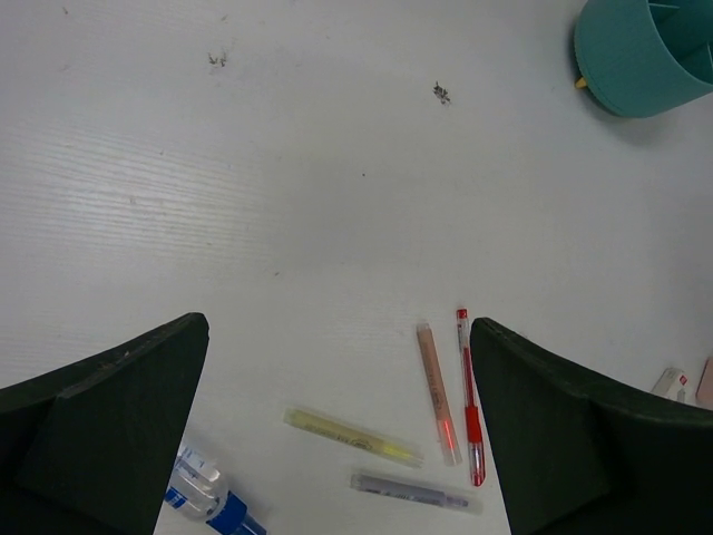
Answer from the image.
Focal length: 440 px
[request] Splitting the image down the middle and listing items per half, on which half's list, left or right, does the teal container at pixel (632, 73) appear?
[reply] right
[request] Sorting the image centre and the red pen at pixel (476, 450) by x descending, which comes first, the object or the centre?
[reply] the object
[request] Rotate the picture so its right edge becomes the top. Is the yellow pen at pixel (368, 440) now above or below the red pen at pixel (476, 450)?
[reply] below
